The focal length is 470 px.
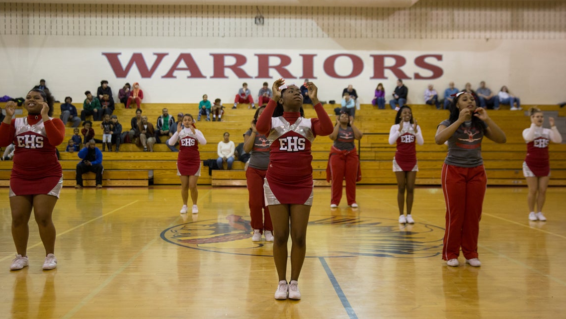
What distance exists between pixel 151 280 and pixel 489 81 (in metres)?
19.7

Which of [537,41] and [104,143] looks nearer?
[104,143]

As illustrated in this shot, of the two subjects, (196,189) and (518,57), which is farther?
(518,57)

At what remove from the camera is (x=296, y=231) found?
4228 millimetres

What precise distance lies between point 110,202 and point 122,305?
7.92 m

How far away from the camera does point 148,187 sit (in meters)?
15.6

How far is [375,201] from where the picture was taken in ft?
38.3

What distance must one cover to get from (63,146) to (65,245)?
1263 centimetres

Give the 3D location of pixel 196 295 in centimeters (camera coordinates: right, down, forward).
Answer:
(-80, 125, 438)

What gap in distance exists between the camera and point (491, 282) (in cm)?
479

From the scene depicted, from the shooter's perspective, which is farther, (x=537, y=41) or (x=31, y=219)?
(x=537, y=41)

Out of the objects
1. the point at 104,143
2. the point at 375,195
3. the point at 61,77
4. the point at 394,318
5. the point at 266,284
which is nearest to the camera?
the point at 394,318

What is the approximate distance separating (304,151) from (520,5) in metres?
20.3

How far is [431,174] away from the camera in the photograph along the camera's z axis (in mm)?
16529

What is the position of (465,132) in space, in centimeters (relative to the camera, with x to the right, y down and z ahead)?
(208, -31, 535)

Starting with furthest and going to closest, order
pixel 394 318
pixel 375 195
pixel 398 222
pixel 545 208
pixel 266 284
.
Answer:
pixel 375 195 → pixel 545 208 → pixel 398 222 → pixel 266 284 → pixel 394 318

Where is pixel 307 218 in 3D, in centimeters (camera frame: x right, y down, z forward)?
(22, 53, 429)

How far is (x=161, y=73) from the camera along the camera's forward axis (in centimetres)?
2068

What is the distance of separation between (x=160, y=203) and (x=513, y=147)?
43.2 ft

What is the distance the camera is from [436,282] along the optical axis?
188 inches

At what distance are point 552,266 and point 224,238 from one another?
4337 mm

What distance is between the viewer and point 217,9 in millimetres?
20481

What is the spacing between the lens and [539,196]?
874 cm
